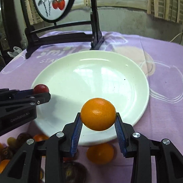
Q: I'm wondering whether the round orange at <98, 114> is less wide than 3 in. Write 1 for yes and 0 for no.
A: 1
